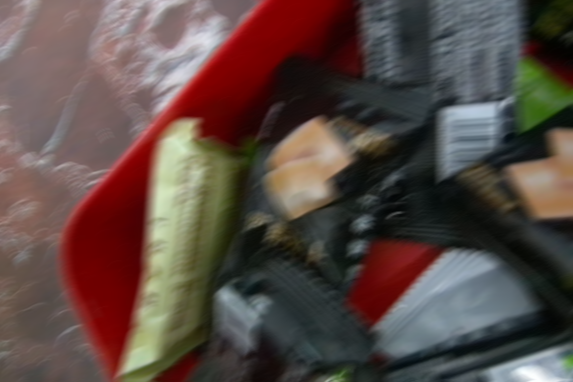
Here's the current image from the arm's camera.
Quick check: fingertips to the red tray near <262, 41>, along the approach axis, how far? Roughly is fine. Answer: 0.04 metres.
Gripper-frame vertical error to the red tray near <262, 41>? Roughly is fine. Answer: 0.08 metres up.
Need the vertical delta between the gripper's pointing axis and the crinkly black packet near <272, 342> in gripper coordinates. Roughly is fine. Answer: 0.01 metres up.
